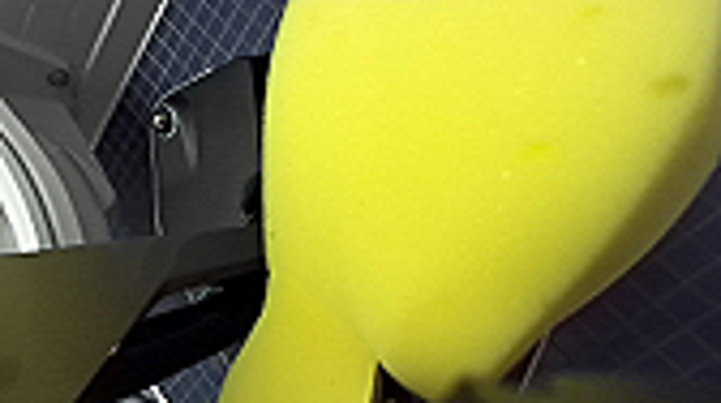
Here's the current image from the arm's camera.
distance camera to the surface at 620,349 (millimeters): 565
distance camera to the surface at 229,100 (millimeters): 537
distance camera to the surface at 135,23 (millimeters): 937
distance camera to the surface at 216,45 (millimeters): 923
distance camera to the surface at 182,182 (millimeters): 583
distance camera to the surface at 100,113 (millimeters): 1042
